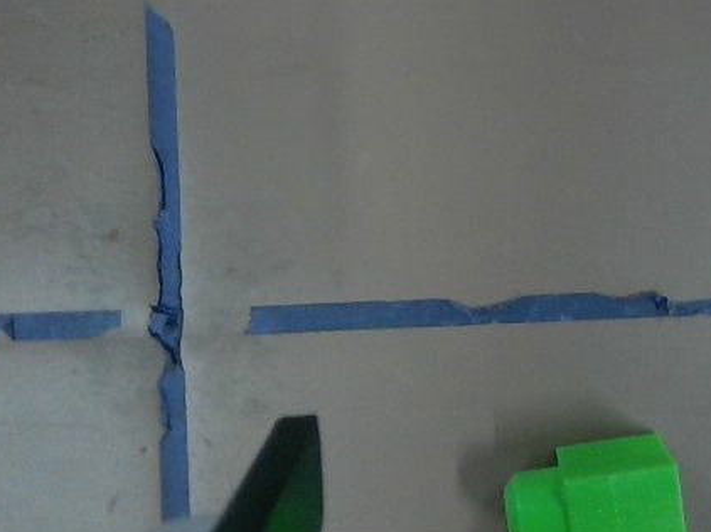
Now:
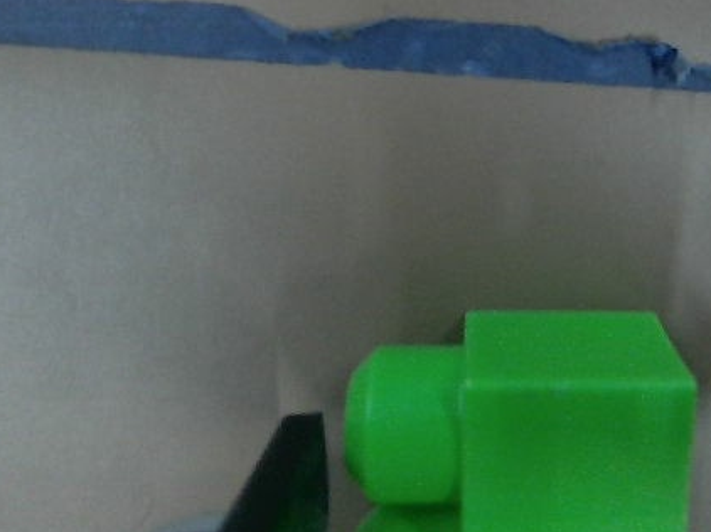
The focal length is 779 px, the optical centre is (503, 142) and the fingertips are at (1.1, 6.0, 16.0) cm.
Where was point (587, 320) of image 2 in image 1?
[627, 443]
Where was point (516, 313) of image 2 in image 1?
[589, 445]
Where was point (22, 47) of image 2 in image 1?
[339, 331]
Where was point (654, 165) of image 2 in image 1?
[661, 356]
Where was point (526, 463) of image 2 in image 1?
[605, 520]
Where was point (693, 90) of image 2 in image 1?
[678, 316]
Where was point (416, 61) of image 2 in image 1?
[536, 316]
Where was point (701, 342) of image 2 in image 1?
[687, 447]
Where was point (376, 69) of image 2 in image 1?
[515, 323]
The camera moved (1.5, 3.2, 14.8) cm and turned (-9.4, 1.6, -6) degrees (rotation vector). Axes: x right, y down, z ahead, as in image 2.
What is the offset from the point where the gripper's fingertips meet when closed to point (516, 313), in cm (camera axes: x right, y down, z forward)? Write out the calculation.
Match in image 1: (589, 445)
Lens distortion: small, but there's too little parallax to triangulate reliably
Depth ~ 14.7 cm
Right of the camera = (x - centre x) * depth / focal length = (516 - 503) * 14.7 / 779 = 0.2 cm
Down from the camera = (y - centre y) * depth / focal length = (313 - 142) * 14.7 / 779 = 3.2 cm
From the fingertips = (right, down, depth) - fingertips = (0.2, 3.2, 14.7) - (1.1, 6.0, 16.0) = (-0.9, -2.8, -1.3) cm
Is that point where the fingertips would close? no
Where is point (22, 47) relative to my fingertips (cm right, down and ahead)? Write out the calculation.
Match in image 1: (339, 331)
Lens distortion: small
Corrected for the turn = (339, 331) rotated by (9.4, -1.6, 6) degrees = (308, 182)
Shift in x = 308 - 22 = 286 px
Pixels from centre = 308 - 503 = -195 px
Depth = (focal length * move right - pixels from centre * move ahead) / shift = (779 * 1.5 - (-195) * 14.8) / 286 = (1168.5 - (-2886)) / 286 = 4054.5 / 286 = 14.2 cm
Right of the camera = (x - centre x) * depth / focal length = (22 - 503) * 14.2 / 779 = -8.8 cm
Down from the camera = (y - centre y) * depth / focal length = (47 - 142) * 14.2 / 779 = -1.7 cm
From the fingertips = (right, down, depth) - fingertips = (-8.8, -1.7, 14.2) - (1.1, 6.0, 16.0) = (-9.9, -7.7, -1.8) cm
Is that point where the fingertips would close? no
